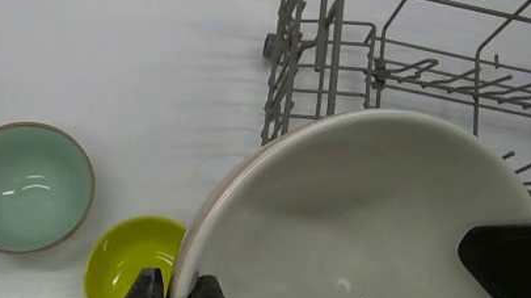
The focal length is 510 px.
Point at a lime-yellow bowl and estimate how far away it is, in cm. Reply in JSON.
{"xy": [142, 242], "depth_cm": 47.7}
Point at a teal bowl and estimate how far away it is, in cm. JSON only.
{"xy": [22, 180], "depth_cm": 47.8}
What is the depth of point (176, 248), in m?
0.478
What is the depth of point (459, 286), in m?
0.170
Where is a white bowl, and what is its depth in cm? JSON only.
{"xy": [328, 238], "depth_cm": 18.2}
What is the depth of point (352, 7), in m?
0.588
